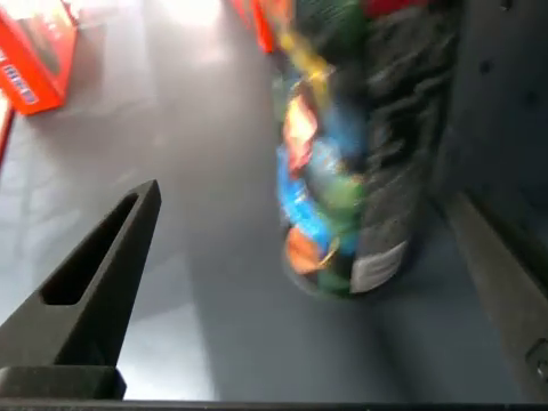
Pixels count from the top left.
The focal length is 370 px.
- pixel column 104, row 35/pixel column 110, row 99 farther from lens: pixel column 104, row 35
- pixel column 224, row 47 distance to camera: 37.2 cm
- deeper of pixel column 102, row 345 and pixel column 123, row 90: pixel column 123, row 90
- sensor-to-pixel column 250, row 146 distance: 27.3 cm
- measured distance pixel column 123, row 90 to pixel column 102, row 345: 32.0 cm
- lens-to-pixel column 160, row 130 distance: 30.2 cm
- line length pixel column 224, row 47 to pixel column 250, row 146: 15.5 cm
